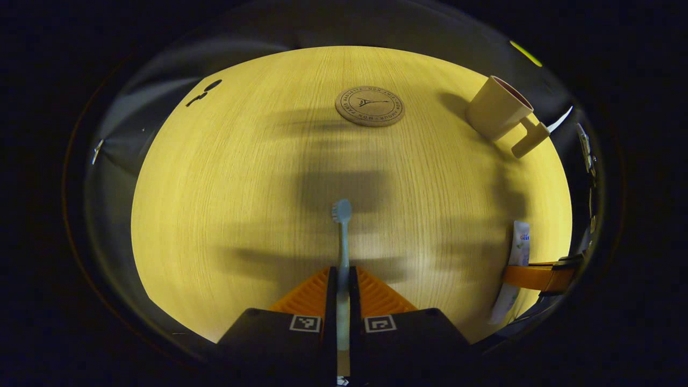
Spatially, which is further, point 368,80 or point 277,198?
point 368,80

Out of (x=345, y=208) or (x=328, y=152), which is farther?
(x=328, y=152)

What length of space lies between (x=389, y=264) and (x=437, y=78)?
1.357 feet

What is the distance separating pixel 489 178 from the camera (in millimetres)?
178

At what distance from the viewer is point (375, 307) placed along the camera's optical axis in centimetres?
8.2

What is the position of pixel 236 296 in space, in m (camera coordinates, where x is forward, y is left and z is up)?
(0.130, 0.118, -0.125)

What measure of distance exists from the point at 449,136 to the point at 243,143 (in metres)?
0.278

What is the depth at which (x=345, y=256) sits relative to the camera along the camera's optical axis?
139mm

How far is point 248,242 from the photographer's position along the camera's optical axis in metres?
0.150

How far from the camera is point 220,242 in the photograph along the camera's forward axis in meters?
0.148

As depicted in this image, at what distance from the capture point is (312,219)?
0.159 metres

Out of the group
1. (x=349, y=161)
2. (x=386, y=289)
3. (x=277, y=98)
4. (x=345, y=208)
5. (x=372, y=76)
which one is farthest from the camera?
(x=372, y=76)

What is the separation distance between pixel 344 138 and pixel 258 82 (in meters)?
0.242

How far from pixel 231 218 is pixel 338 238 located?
0.387 ft

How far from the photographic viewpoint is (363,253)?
0.151 m

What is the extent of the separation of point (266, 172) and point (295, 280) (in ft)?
0.429

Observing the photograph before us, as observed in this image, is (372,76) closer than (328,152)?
No

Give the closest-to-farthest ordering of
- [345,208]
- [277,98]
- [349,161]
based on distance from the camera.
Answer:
[345,208], [349,161], [277,98]

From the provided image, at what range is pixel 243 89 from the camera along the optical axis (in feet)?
0.737

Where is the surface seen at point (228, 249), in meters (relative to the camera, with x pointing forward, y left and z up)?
(0.146, 0.125, -0.065)

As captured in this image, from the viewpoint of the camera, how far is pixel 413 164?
18.0 centimetres

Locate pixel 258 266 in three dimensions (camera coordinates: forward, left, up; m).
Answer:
(0.143, 0.086, -0.079)

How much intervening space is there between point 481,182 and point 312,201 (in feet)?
0.715
